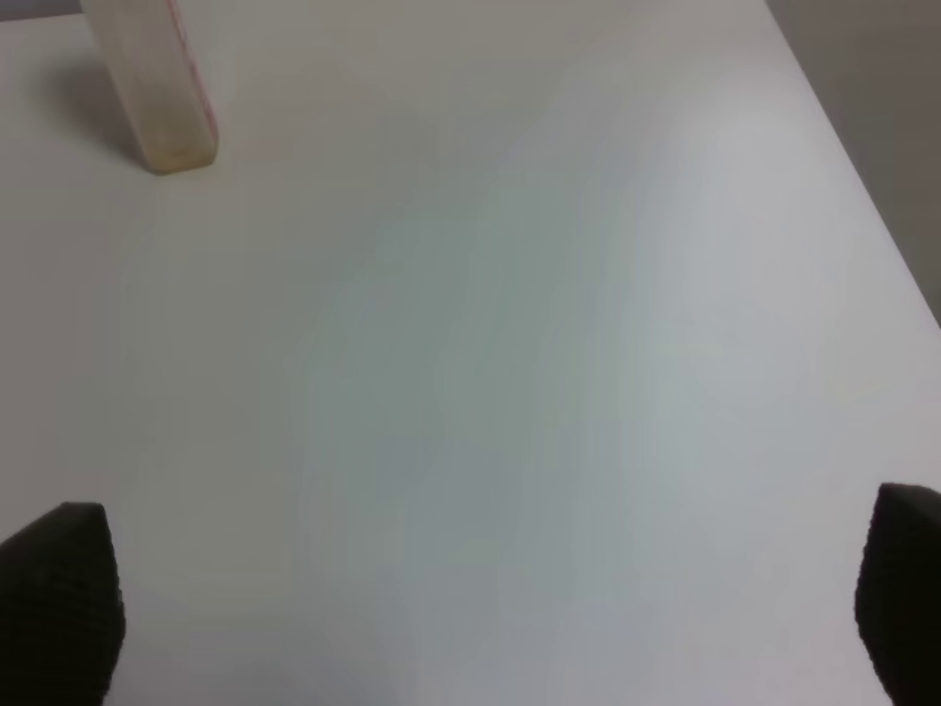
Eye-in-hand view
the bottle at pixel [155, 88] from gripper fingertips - 41 cm.
